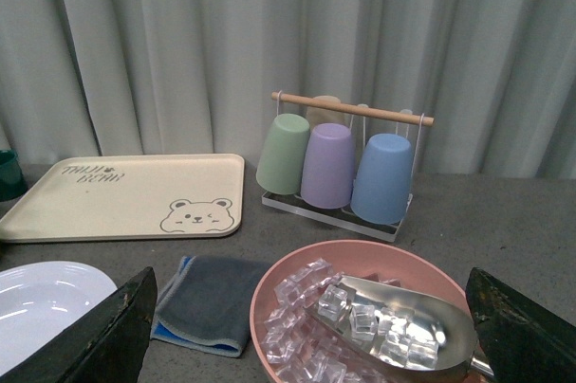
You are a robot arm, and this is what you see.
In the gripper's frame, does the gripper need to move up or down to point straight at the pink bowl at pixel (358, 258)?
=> Down
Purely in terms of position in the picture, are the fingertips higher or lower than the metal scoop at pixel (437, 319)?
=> Higher
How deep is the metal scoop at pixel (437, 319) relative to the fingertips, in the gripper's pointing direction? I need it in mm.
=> 147 mm
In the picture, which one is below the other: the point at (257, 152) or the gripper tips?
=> The gripper tips
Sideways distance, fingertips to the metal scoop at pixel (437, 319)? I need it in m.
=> Right 0.132 m
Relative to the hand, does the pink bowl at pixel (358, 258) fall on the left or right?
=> Right
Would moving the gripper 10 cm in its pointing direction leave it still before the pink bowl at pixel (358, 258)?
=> Yes
